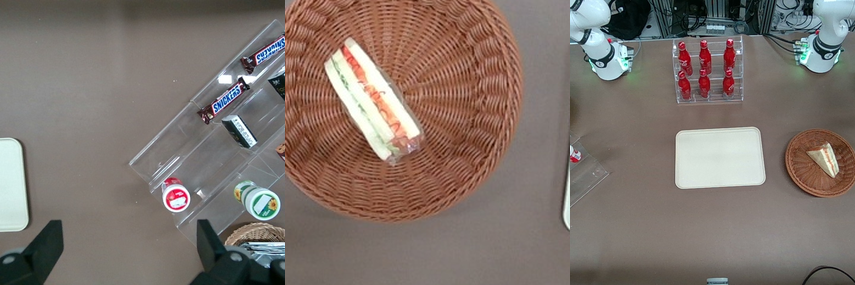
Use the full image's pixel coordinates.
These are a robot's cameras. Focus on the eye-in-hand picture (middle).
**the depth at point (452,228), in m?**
0.642 m.

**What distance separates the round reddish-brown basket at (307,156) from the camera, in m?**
0.567 m.

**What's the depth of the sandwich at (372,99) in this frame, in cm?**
49.7 cm.

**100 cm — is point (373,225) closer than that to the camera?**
Yes.

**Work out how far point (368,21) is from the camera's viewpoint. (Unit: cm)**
55.4 cm.

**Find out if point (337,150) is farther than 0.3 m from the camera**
Yes.

